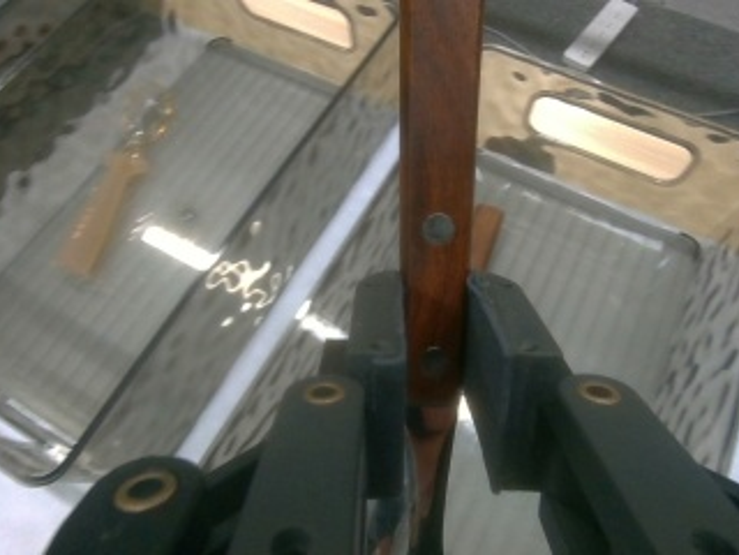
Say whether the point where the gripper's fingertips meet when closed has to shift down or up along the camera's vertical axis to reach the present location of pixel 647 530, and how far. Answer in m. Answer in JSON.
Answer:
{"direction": "down", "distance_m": 0.017}

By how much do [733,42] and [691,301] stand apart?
1383mm

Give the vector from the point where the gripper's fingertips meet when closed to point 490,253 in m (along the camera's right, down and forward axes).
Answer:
(0.054, -0.020, 0.164)

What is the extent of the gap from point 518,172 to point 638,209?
7.1 centimetres

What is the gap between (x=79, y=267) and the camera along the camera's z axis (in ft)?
0.942

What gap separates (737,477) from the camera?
8.88 inches

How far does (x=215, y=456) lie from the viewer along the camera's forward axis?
0.173 metres

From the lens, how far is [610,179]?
272 millimetres

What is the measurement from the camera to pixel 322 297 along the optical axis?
0.200 meters

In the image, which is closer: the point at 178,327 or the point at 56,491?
the point at 178,327

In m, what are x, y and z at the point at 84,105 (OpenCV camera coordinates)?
(-0.164, -0.099, 0.294)

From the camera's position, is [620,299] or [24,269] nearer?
[620,299]

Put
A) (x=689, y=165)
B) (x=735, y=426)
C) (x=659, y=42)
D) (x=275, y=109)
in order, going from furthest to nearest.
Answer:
(x=659, y=42)
(x=275, y=109)
(x=689, y=165)
(x=735, y=426)

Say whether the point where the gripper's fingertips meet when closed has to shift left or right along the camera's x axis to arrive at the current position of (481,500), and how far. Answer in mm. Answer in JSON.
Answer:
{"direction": "right", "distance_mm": 38}

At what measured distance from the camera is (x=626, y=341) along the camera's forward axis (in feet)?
0.831

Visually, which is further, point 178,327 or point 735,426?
point 178,327

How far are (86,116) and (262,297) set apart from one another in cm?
15.8

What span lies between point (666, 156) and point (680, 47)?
1.299 metres

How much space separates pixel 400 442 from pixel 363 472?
11mm

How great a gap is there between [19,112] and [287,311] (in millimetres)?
170

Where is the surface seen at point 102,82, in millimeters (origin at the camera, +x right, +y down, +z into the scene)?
(-157, -115, 300)

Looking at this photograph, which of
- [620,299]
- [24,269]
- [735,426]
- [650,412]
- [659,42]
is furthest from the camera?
[659,42]

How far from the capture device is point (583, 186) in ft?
0.941

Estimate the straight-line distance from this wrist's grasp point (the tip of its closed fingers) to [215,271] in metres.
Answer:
0.119

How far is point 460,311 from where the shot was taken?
8.6cm

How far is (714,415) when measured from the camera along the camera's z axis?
179 millimetres

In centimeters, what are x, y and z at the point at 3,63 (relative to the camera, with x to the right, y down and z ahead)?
(-19.6, -11.5, 27.6)
